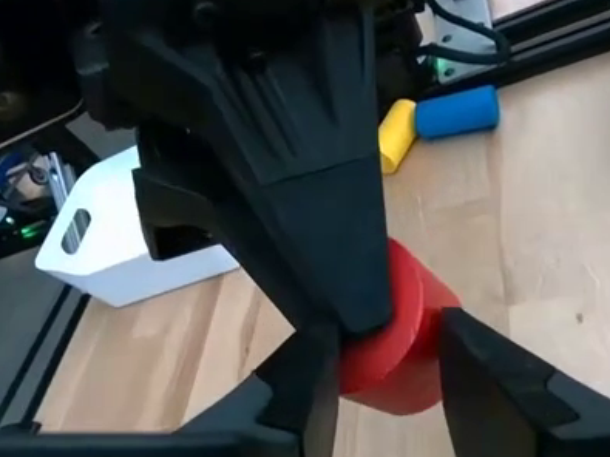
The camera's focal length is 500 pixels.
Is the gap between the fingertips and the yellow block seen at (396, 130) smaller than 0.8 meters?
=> yes
